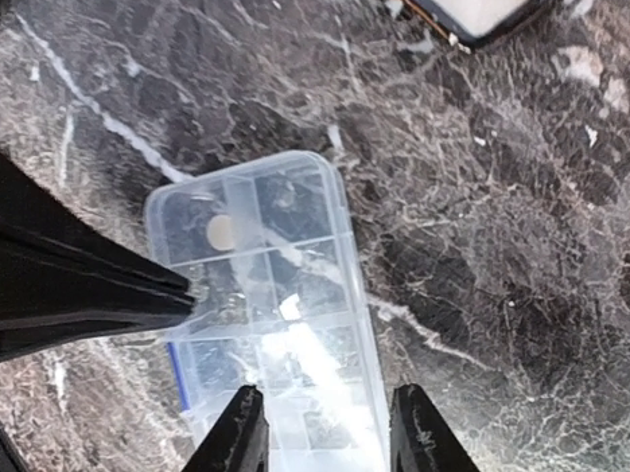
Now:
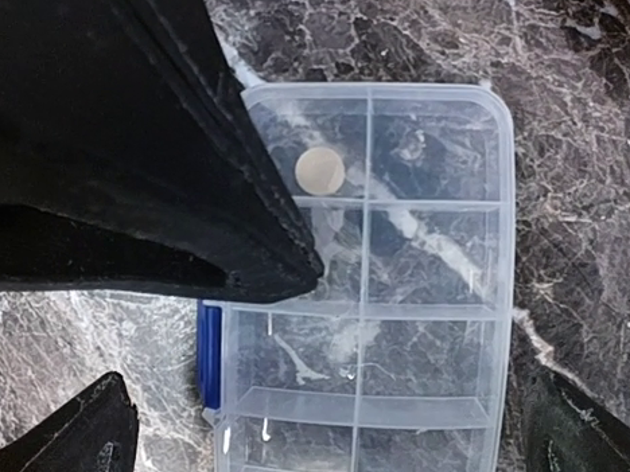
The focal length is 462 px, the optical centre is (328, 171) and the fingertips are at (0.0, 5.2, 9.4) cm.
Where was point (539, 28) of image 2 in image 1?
[372, 62]
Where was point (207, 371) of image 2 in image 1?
[181, 386]
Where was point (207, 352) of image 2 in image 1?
[178, 373]
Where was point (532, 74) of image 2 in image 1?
[371, 107]
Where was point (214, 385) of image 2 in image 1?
[184, 394]
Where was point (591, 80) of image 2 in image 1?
[428, 93]
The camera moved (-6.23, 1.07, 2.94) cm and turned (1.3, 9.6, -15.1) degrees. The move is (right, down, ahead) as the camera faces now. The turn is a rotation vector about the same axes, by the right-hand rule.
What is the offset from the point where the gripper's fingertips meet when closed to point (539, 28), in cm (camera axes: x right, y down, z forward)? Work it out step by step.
In image 1: (372, 62)
Lens distortion: too large to triangulate
Depth by eye ~ 11.9 cm
Right of the camera ~ 6.1 cm
Down from the camera ~ -4.1 cm
From the fingertips = (right, down, depth) - fingertips = (6.1, -4.1, 11.9) - (0.0, 5.2, 9.4) = (6.1, -9.3, 2.5) cm
Is that point where the fingertips would close? no
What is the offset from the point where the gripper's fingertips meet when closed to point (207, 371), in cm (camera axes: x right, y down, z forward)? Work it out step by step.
In image 1: (181, 386)
Lens distortion: too large to triangulate
Depth by eye ~ 9.6 cm
Right of the camera ~ -2.7 cm
Down from the camera ~ 4.6 cm
From the fingertips = (right, down, depth) - fingertips = (-2.7, 4.6, 9.6) - (0.0, 5.2, 9.4) = (-2.7, -0.6, 0.2) cm
Is that point where the fingertips would close? maybe
